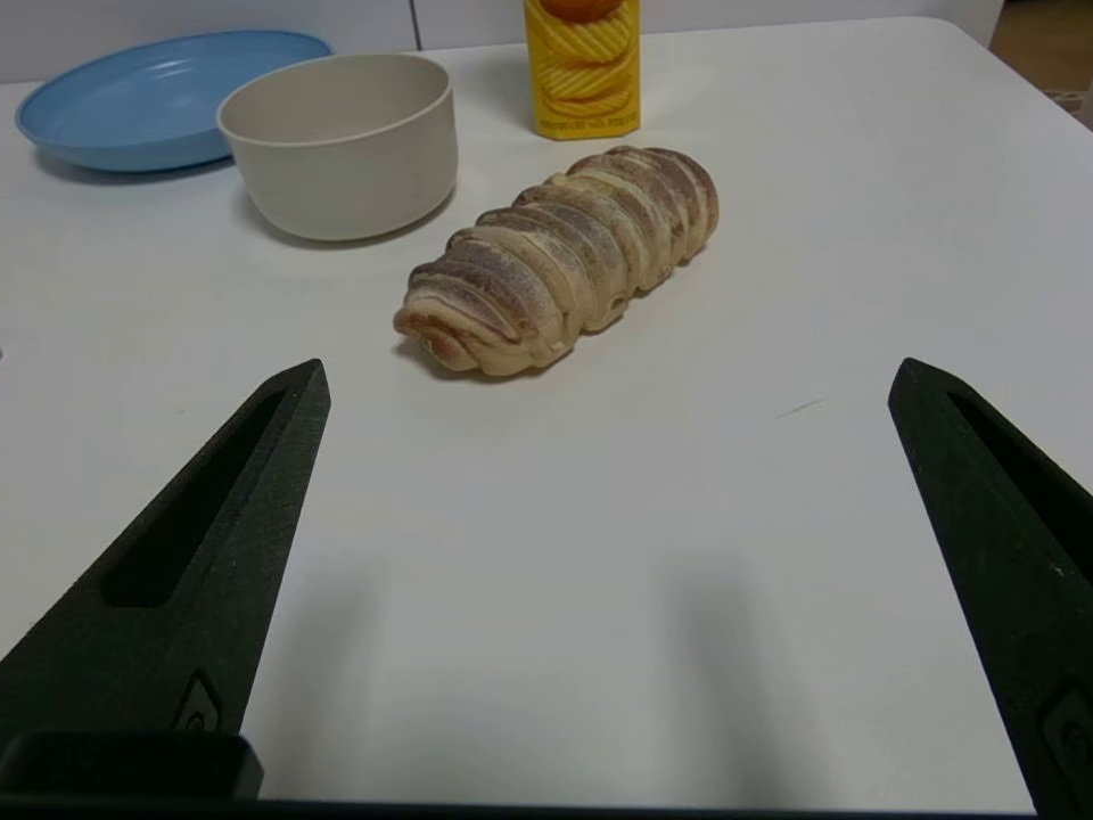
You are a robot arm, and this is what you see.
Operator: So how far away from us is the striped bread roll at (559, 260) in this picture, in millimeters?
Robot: Around 269 millimeters.
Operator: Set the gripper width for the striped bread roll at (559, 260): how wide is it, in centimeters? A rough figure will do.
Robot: 6 centimeters, roughly.
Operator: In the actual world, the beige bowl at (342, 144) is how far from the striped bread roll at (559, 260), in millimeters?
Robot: That's roughly 119 millimeters.
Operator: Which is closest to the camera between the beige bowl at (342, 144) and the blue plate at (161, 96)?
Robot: the beige bowl
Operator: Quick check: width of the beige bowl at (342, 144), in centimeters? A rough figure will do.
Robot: 10 centimeters or so.
